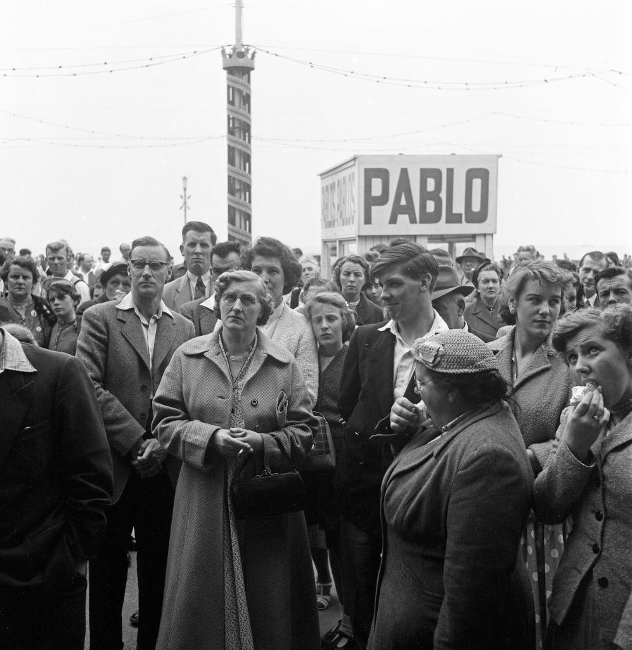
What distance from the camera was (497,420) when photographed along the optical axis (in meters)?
2.46

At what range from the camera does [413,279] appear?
3738mm

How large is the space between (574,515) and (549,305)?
4.26ft

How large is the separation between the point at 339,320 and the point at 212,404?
4.06 feet

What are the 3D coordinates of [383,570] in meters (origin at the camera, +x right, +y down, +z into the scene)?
(0.24, 0.87, 2.66)

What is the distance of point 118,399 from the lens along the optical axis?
13.4 feet

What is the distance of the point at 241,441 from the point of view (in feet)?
11.2

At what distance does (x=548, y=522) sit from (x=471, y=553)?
1.44ft

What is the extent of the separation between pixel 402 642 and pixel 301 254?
1111cm

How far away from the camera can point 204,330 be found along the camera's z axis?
490 cm

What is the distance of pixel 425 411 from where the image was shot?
119 inches

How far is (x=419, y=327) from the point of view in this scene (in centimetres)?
379

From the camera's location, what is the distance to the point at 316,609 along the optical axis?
3.72 metres

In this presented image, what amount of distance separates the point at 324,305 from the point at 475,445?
92.6 inches

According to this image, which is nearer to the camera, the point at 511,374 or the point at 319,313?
the point at 511,374

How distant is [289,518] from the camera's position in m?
3.68

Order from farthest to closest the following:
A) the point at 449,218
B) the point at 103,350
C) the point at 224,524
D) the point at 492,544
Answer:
the point at 449,218 → the point at 103,350 → the point at 224,524 → the point at 492,544

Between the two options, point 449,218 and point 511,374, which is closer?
point 511,374

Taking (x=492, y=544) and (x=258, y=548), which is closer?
(x=492, y=544)

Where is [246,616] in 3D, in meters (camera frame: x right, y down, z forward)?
(-0.32, 1.34, 3.44)

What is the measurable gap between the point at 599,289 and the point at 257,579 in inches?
146

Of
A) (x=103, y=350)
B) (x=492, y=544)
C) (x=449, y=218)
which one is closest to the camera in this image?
(x=492, y=544)

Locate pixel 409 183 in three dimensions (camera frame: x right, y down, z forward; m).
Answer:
(1.90, -2.87, 15.12)
